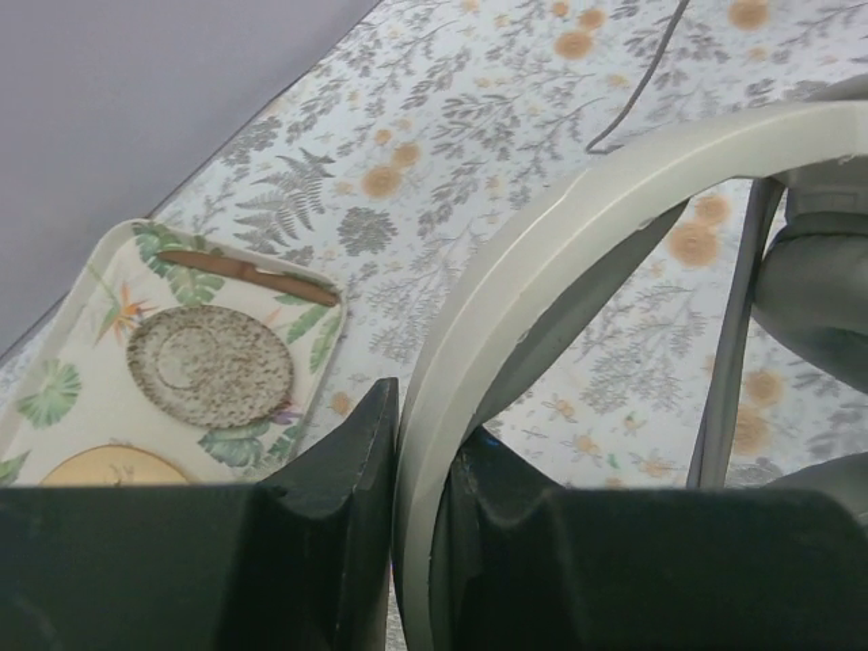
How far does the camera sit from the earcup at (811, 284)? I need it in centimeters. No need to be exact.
12 centimeters

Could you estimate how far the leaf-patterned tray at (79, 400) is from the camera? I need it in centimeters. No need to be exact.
54 centimeters

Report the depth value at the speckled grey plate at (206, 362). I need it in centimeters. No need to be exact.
52 centimeters

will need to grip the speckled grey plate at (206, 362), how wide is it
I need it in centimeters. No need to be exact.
16 centimeters

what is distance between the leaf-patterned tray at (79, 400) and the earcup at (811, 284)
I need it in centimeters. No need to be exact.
61 centimeters

